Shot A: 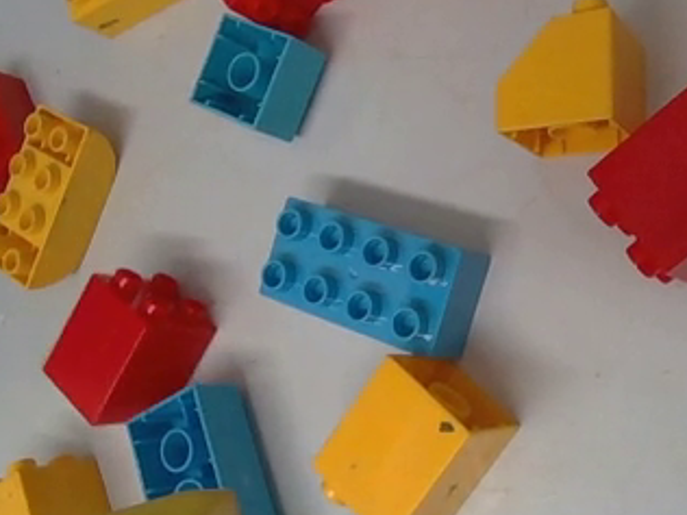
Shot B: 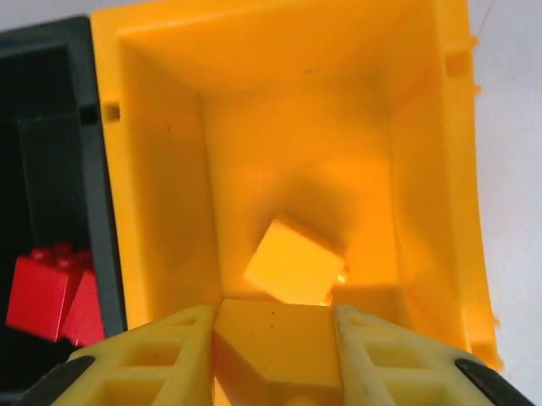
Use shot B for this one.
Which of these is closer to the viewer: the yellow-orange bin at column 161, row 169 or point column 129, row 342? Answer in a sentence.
Between point column 129, row 342 and the yellow-orange bin at column 161, row 169, the nearer to the camera turns out to be point column 129, row 342.
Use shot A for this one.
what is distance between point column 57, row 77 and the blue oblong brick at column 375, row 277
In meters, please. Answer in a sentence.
In the real scene, point column 57, row 77 and the blue oblong brick at column 375, row 277 are separated by 0.192 metres, point to point.
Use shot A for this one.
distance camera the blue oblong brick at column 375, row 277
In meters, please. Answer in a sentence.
The z-distance from the camera to the blue oblong brick at column 375, row 277 is 0.246 metres.
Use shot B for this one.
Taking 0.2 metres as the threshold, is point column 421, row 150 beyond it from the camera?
No.
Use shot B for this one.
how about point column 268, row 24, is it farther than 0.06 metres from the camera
Yes.
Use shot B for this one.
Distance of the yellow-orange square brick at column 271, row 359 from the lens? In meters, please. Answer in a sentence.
The range from the camera to the yellow-orange square brick at column 271, row 359 is 0.071 metres.
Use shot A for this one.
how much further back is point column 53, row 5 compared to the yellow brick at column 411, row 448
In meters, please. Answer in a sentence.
The distance from the camera to point column 53, row 5 exceeds that to the yellow brick at column 411, row 448 by 0.158 metres.
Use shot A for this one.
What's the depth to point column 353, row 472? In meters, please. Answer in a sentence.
Along the camera's viewing axis, point column 353, row 472 is 0.227 metres out.
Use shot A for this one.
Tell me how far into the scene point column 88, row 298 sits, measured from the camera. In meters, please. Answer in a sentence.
Seen from the camera, point column 88, row 298 lies at a depth of 0.293 metres.
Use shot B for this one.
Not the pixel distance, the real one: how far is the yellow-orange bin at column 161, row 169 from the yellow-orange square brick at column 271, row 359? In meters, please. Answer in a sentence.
The distance separating the yellow-orange bin at column 161, row 169 and the yellow-orange square brick at column 271, row 359 is roughly 0.090 metres.
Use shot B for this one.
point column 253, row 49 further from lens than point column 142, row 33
Yes.
